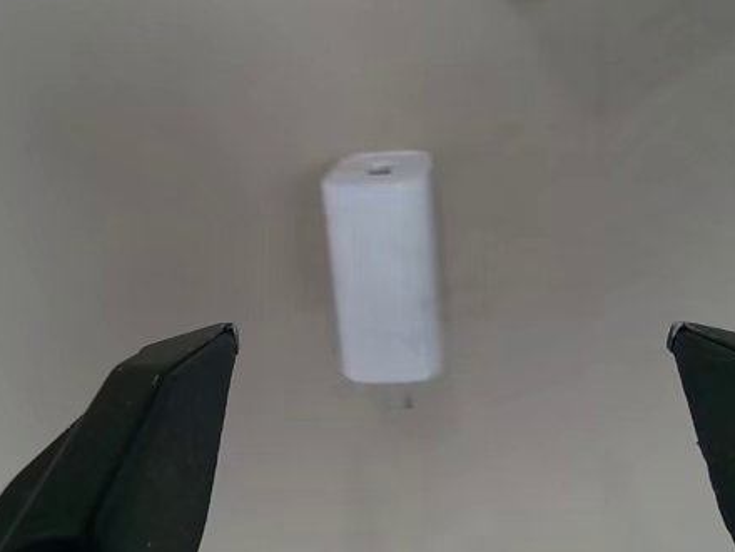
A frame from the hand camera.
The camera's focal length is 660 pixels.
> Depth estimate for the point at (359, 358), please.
0.150 m
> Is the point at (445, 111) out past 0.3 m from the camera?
no
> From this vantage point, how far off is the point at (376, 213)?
0.135 m
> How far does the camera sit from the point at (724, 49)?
0.137 m
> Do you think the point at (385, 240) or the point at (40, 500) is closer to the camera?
the point at (40, 500)
